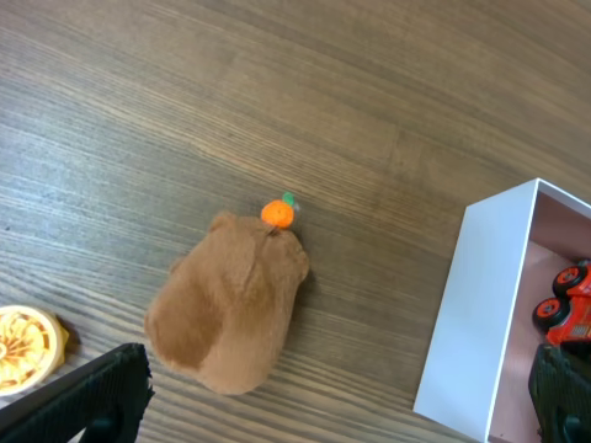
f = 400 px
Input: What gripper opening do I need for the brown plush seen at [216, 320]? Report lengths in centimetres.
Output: ~7.6 centimetres
